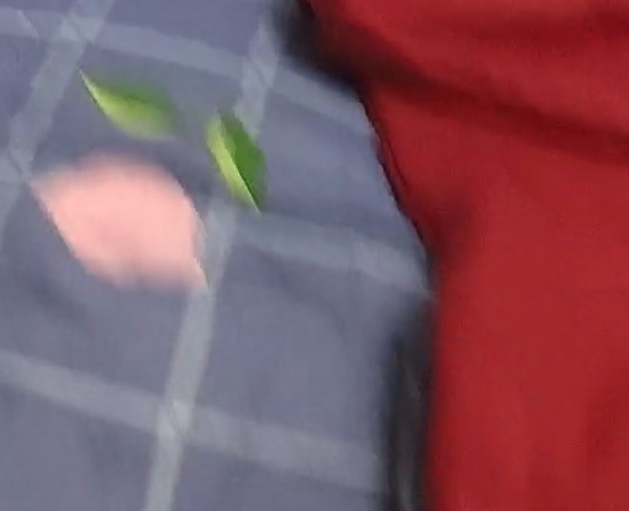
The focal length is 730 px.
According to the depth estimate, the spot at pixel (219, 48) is 26cm from the camera.
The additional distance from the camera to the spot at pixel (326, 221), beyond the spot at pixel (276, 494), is 5cm.
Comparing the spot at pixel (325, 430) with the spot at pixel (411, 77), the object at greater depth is the spot at pixel (411, 77).
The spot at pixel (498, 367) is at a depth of 20cm.
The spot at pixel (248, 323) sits 20cm from the camera.
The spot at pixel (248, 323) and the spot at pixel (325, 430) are 4cm apart.
